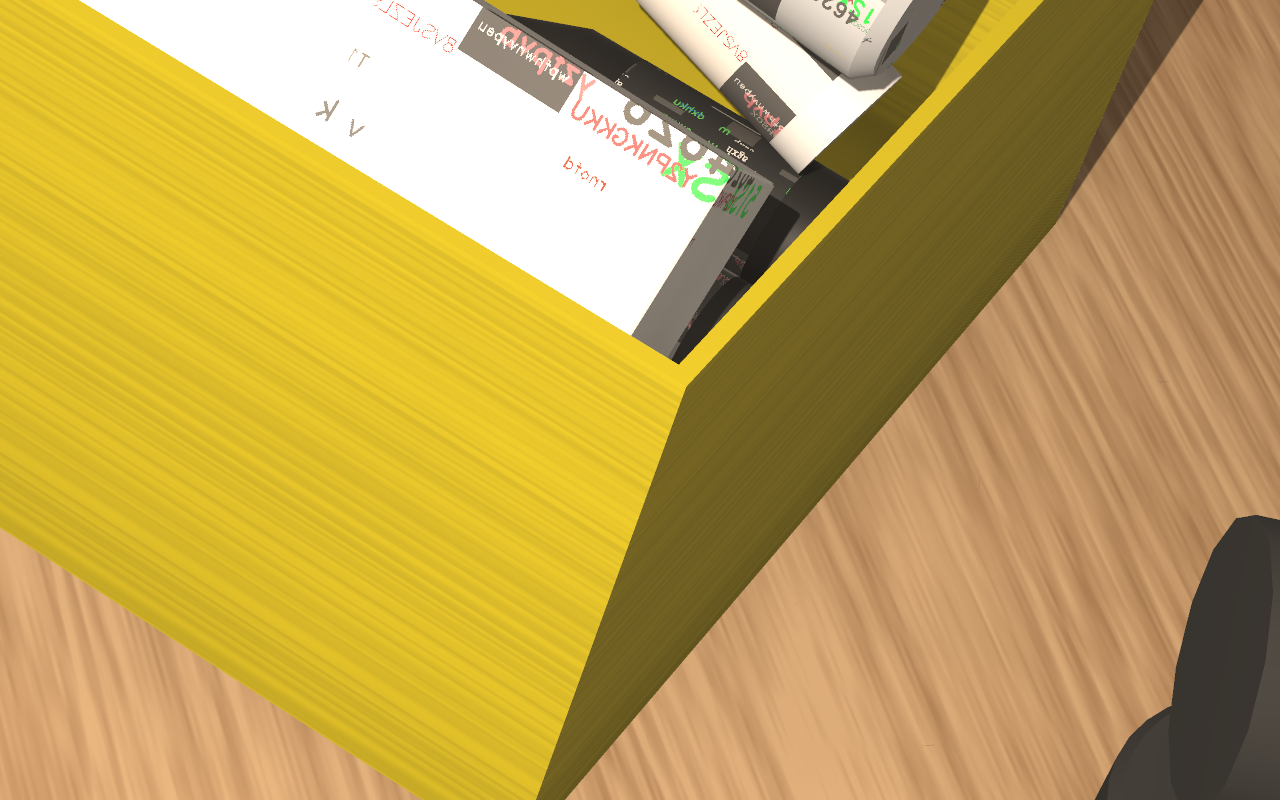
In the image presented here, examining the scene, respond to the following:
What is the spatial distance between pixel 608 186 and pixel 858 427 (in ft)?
0.634

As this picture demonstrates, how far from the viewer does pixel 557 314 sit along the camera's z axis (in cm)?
115.9

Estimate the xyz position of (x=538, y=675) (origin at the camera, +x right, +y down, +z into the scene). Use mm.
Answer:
(-31, 83, 1248)

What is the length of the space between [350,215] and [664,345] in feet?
0.594

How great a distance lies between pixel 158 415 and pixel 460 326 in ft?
0.444

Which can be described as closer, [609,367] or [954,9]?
[609,367]

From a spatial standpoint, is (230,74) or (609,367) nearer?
(609,367)

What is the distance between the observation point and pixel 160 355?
1.256 m

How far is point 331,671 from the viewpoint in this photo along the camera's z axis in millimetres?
1297

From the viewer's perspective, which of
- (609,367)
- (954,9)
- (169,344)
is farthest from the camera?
(954,9)

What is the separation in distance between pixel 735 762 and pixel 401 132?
0.237m

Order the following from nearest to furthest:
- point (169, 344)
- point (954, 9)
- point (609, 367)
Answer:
point (609, 367) < point (169, 344) < point (954, 9)

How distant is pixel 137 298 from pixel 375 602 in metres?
0.119

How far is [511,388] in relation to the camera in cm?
118.5

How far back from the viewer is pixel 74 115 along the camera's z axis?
1.217 meters

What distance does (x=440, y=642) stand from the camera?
126.3cm

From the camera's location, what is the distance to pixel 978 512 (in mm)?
1459

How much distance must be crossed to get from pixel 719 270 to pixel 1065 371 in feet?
0.733

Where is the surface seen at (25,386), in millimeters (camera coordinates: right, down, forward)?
(-194, -4, 1298)

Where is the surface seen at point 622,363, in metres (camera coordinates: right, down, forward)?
(-0.005, -0.010, 1.156)

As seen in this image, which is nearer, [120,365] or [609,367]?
[609,367]

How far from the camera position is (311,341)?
3.995 ft

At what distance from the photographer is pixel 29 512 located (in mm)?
1332
